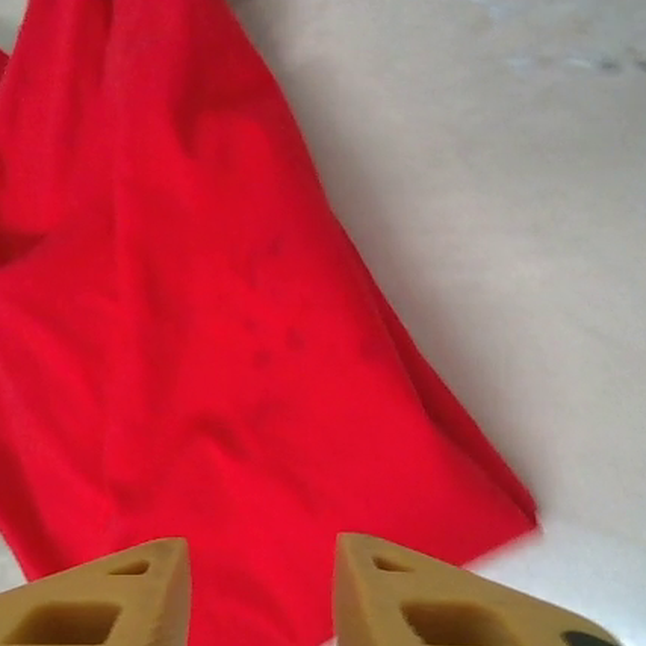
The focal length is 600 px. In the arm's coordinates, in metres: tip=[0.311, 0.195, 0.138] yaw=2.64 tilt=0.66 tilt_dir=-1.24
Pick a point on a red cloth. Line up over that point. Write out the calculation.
Red cloth: pixel (150, 344)
Where the gripper would land: (433, 447)
Offset right in the picture ≈ -0.101 m
Offset up in the picture ≈ 0.030 m
Picture right, in the arm's axes = (cos(yaw), sin(yaw)) = (cos(2.64), sin(2.64)) = (-0.877, 0.481)
Picture up, in the arm's axes = (-sin(yaw), cos(yaw)) = (-0.481, -0.877)
Move = offset right · picture right + offset up · picture up = -0.101 · (-0.877, 0.481) + 0.030 · (-0.481, -0.877) = (0.074, -0.075) m
New position = tip + move = (0.311, 0.195) + (0.074, -0.075) = (0.385, 0.120) m
Length of the move = √(0.074² + (-0.075)²) = 0.105 m
Lined up to begin with (within 0.02 m)? 0.105 ≥ 0.02, so no
